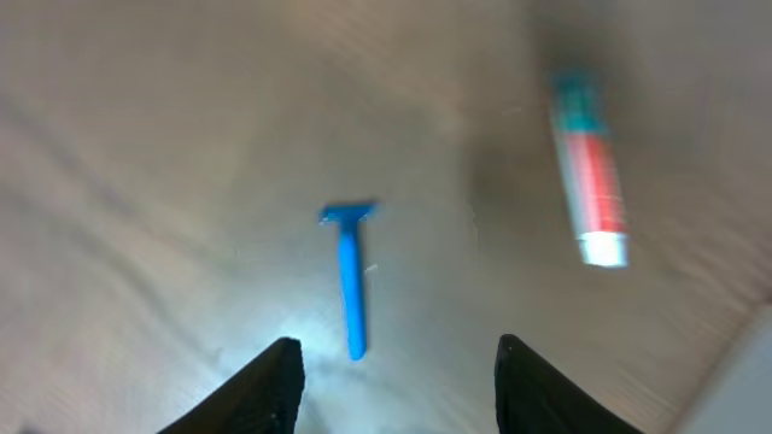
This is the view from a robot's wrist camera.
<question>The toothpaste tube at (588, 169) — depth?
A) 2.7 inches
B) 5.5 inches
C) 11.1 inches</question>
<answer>C)</answer>
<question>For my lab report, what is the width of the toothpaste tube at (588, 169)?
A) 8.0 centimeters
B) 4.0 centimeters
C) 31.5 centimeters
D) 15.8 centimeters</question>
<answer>B)</answer>
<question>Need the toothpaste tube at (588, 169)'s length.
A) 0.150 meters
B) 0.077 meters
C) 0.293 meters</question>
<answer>A)</answer>
